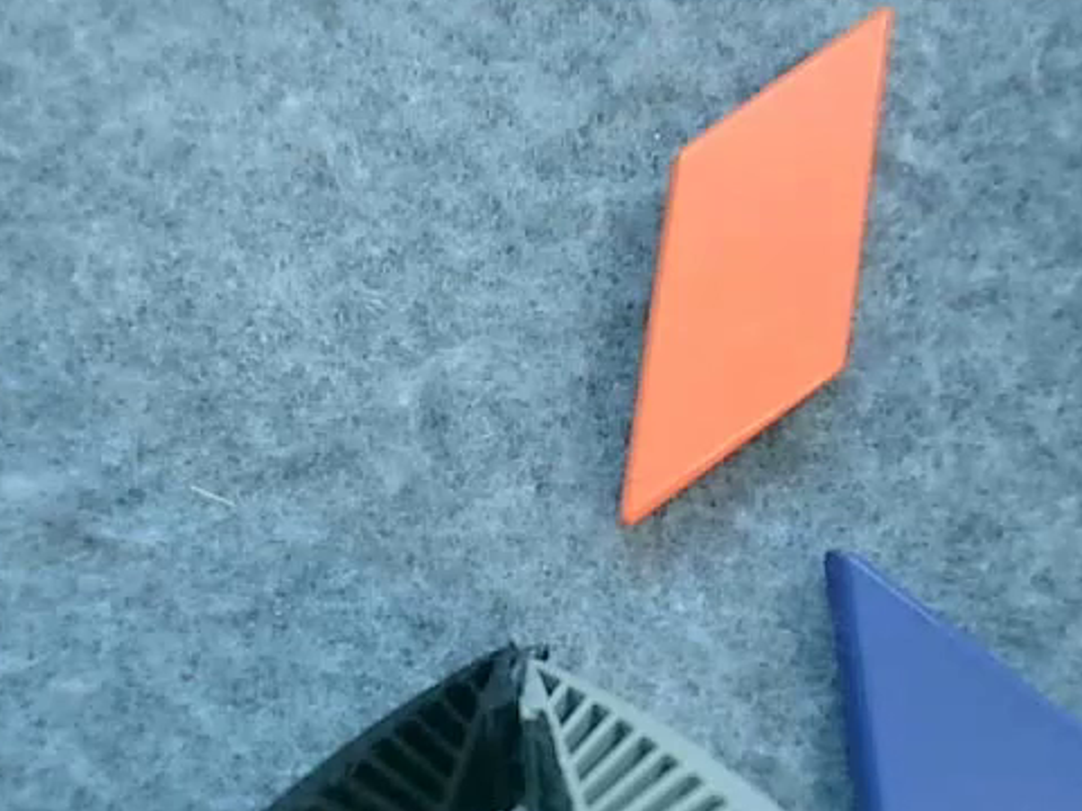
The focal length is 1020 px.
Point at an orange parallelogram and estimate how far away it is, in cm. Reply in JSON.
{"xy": [760, 269], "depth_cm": 12.6}
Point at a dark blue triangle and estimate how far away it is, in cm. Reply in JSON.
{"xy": [977, 776], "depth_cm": 12.1}
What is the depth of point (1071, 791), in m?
0.120
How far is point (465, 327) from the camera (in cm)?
13.5
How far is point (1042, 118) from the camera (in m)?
0.136
